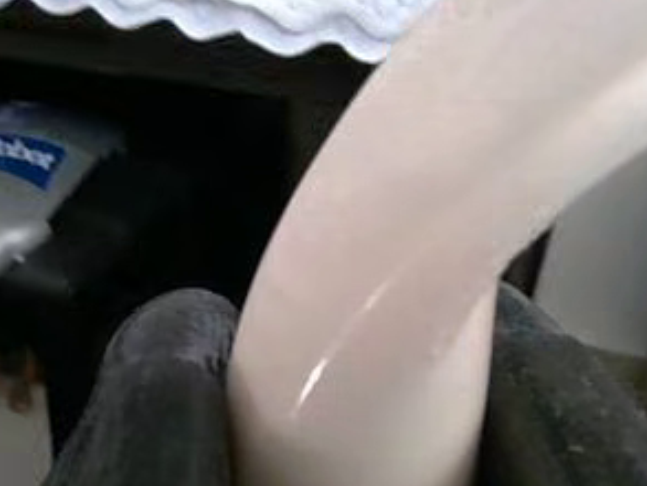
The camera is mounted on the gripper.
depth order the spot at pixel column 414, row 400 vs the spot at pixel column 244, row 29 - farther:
The spot at pixel column 244, row 29.
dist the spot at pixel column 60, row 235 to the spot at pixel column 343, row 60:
293 mm.
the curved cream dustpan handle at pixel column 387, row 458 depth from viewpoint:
64 mm.
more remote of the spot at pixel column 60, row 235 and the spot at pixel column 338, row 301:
The spot at pixel column 60, row 235.
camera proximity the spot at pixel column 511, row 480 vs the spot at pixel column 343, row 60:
The spot at pixel column 511, row 480.
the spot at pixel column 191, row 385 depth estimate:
72 mm.
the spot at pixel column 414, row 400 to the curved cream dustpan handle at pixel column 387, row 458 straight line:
5 mm.
